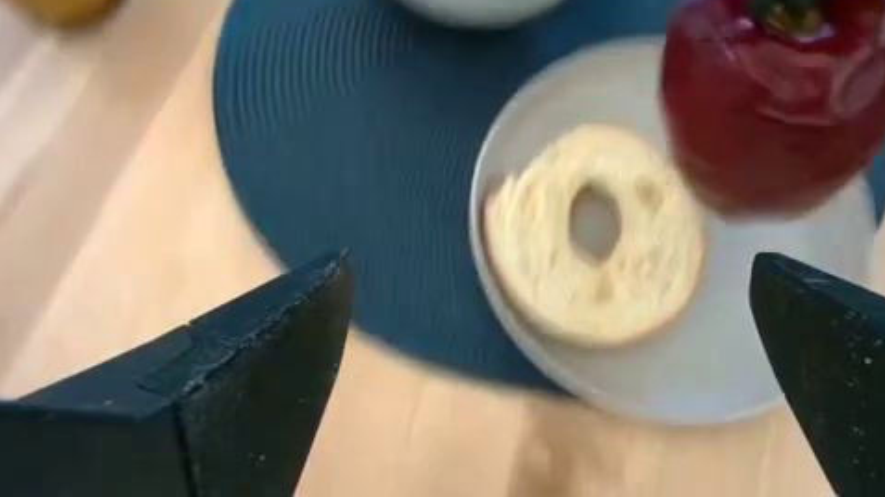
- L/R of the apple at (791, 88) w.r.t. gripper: Right
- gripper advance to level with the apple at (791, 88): 63mm
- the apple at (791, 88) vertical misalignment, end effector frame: 21mm up
